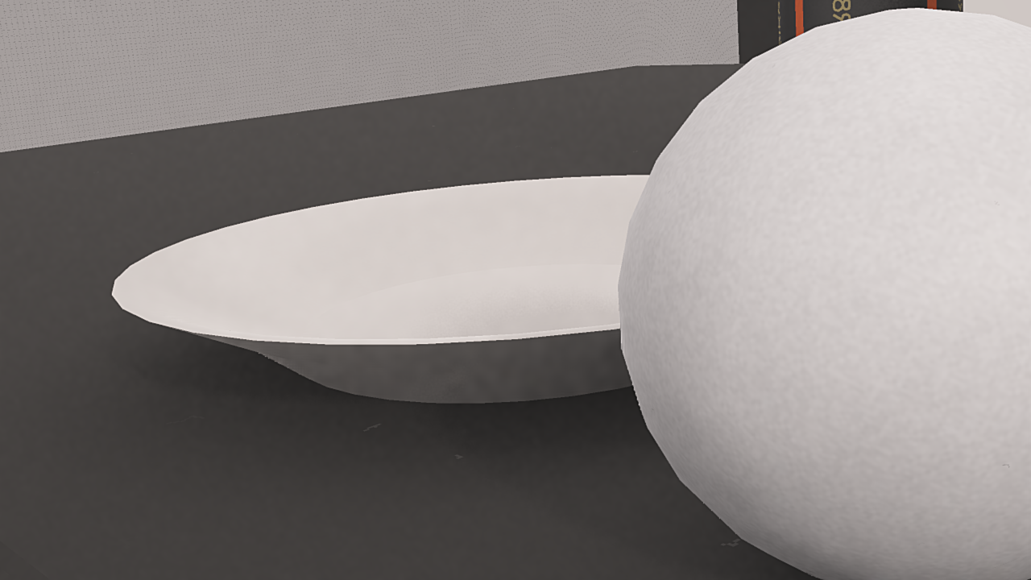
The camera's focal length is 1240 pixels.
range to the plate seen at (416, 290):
305 mm
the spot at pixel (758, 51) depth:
2918 mm
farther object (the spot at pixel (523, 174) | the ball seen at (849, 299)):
the spot at pixel (523, 174)
